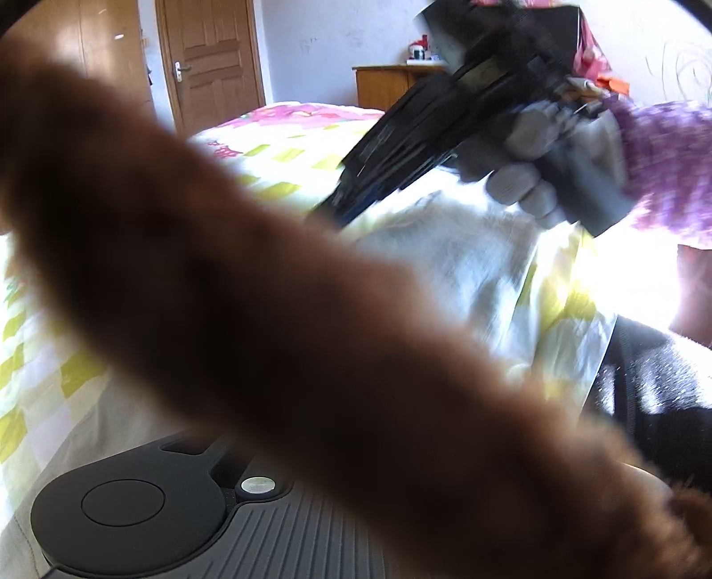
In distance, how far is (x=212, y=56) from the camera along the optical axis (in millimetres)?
2094

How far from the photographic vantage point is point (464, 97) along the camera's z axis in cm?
14.6

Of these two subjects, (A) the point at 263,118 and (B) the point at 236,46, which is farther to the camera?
(B) the point at 236,46

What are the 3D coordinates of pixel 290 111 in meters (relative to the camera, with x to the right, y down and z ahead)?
(-0.247, -0.724, 1.058)

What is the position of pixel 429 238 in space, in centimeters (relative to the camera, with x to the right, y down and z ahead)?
(7.3, -7.1, 33.1)

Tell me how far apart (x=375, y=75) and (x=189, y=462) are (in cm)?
183.9

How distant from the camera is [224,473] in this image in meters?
0.065

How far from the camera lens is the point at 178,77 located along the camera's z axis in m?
1.989

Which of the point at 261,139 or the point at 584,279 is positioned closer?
the point at 584,279

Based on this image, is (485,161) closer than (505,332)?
Yes

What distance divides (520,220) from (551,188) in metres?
0.193

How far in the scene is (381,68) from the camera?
136.6cm

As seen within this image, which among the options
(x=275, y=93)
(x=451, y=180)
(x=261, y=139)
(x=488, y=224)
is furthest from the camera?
(x=275, y=93)

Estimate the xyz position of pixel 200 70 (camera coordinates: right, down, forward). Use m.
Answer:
(-1.361, -2.059, 2.093)

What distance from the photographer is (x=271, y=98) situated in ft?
9.053

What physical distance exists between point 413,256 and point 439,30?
20.8 cm

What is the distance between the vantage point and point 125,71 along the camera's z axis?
1328 mm

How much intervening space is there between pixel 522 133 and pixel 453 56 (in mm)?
58

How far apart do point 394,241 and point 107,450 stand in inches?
12.17

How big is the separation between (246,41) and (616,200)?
134.28 inches

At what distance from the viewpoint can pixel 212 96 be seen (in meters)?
2.322

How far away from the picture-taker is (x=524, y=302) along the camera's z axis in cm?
25.5

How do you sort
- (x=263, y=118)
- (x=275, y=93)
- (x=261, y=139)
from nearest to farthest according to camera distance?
(x=261, y=139), (x=263, y=118), (x=275, y=93)
